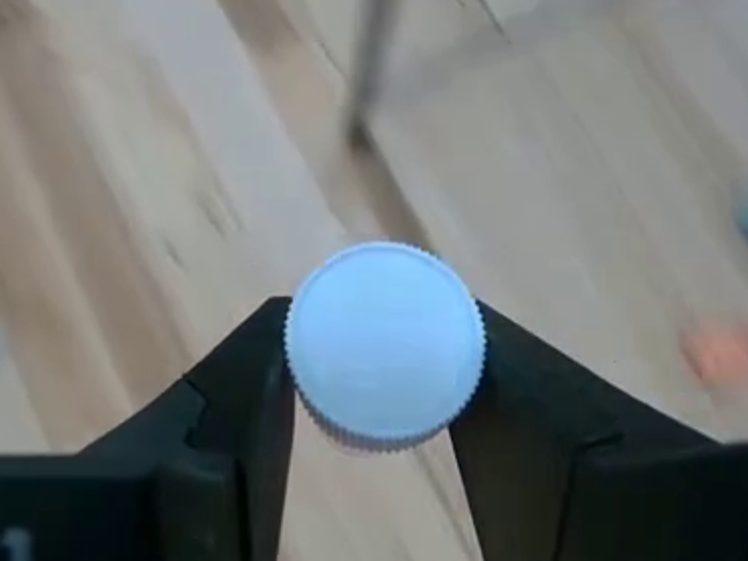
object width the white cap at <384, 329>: 2.6 centimetres
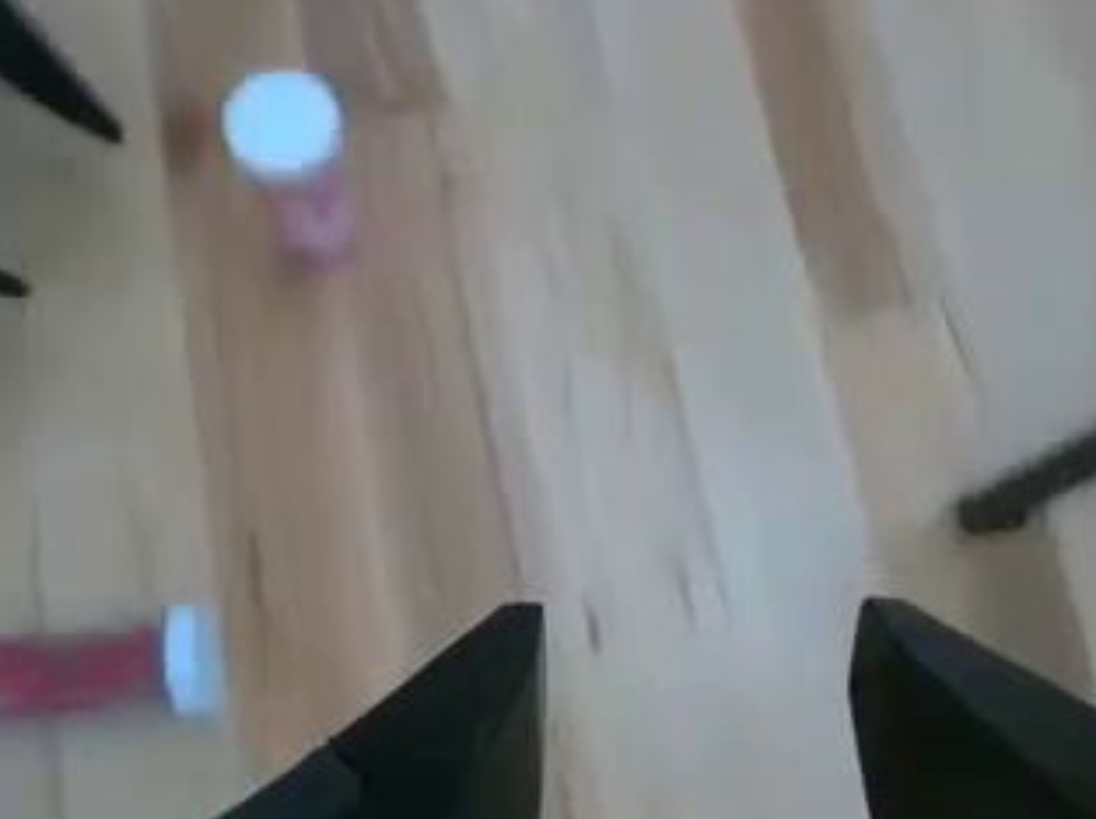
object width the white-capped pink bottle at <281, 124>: 2.1 centimetres
